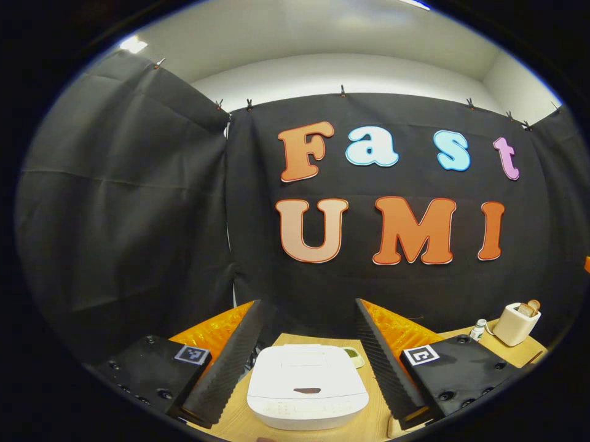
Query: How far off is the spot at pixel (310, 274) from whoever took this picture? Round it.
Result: approx. 0.87 m
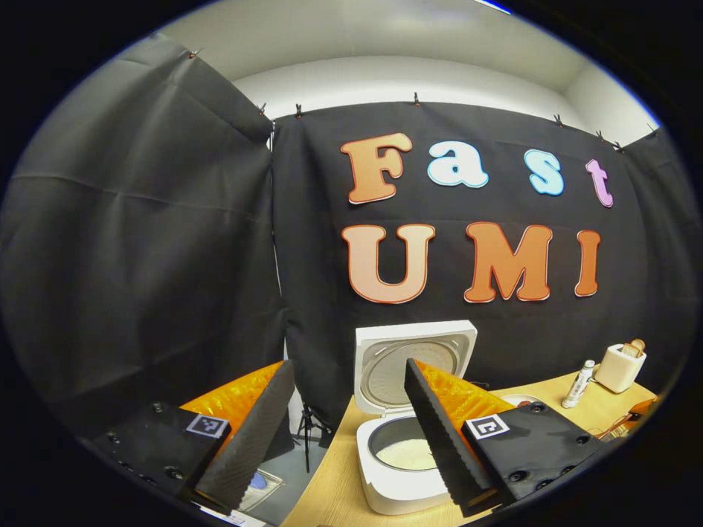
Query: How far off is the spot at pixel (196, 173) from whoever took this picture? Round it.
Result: approx. 0.52 m
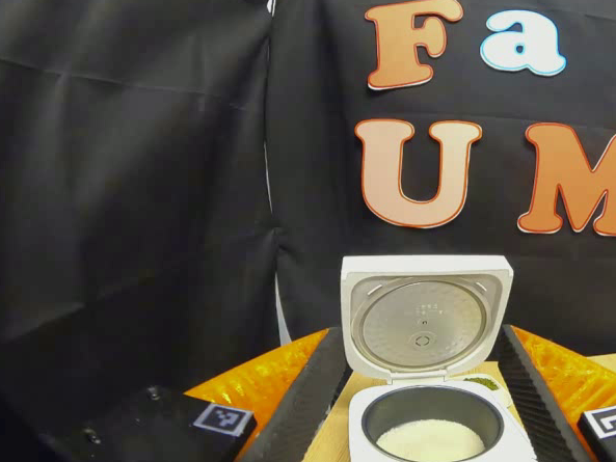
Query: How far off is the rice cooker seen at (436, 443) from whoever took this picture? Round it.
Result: approx. 0.42 m
